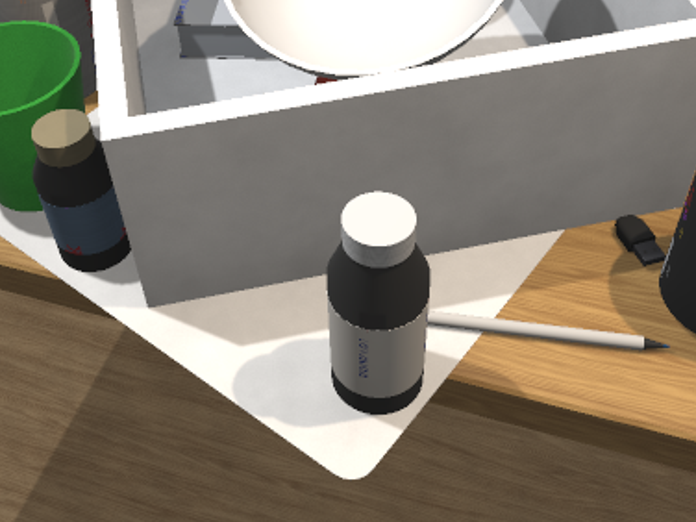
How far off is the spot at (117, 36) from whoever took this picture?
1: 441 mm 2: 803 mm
1

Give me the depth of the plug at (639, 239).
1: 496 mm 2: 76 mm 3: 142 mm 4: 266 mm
1

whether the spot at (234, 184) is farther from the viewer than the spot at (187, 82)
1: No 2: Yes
1

